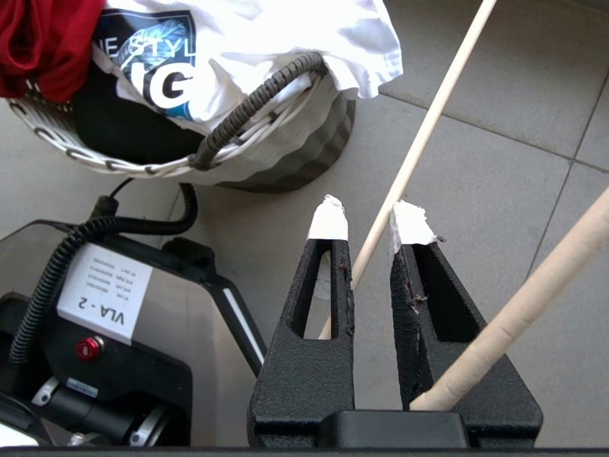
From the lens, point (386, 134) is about 69 cm away.
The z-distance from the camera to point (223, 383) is 47 cm.
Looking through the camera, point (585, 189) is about 62 cm away.
